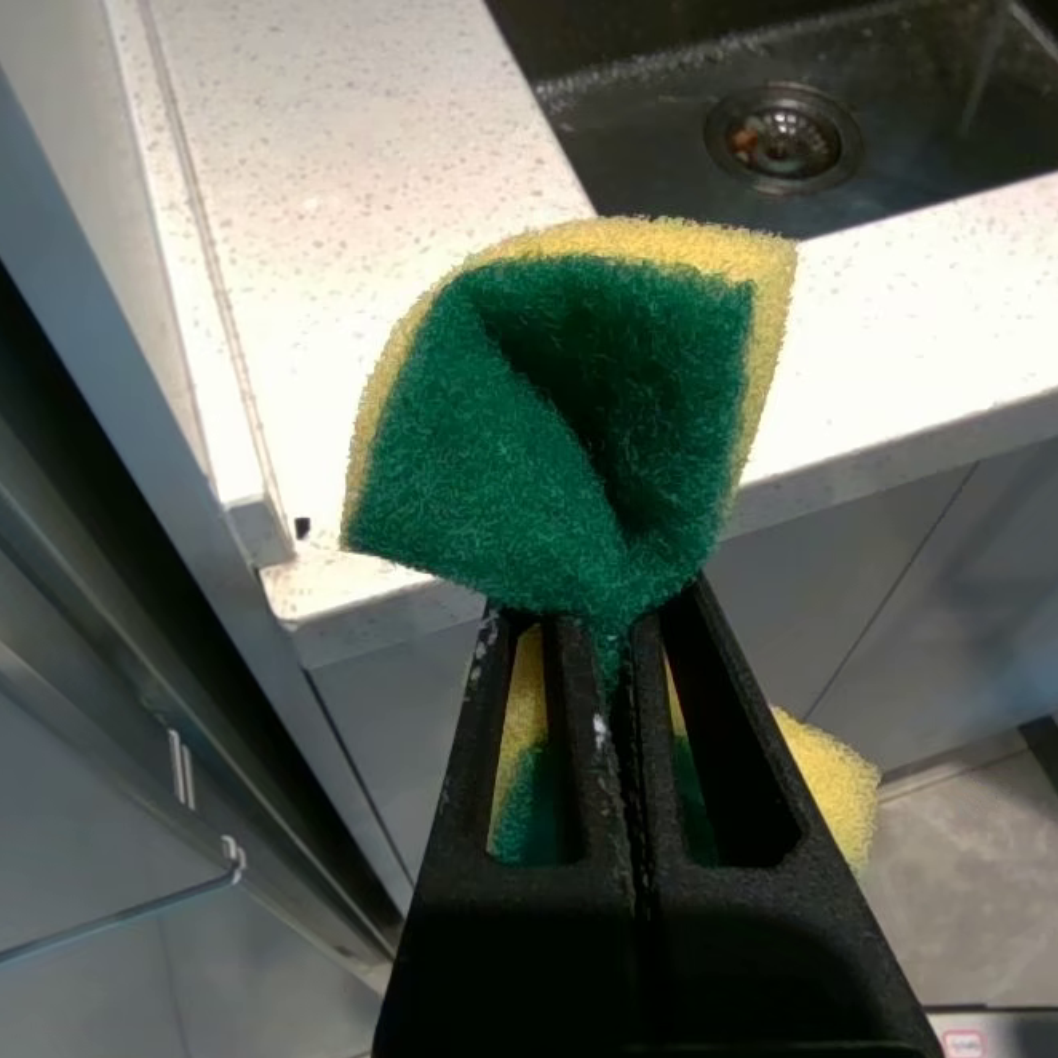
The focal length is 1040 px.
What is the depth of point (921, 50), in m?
0.823
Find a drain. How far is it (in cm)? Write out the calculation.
Location: (782, 130)
Endpoints: (707, 137), (862, 137)
Apparent size = 862 − 707 = 155 px
Physical size ≈ 11.7 cm
Depth = focal length × physical size ÷ apparent size = 1040 × 11.7 ÷ 155 = 78.5 cm
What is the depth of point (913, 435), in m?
0.372
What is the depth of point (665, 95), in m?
0.803
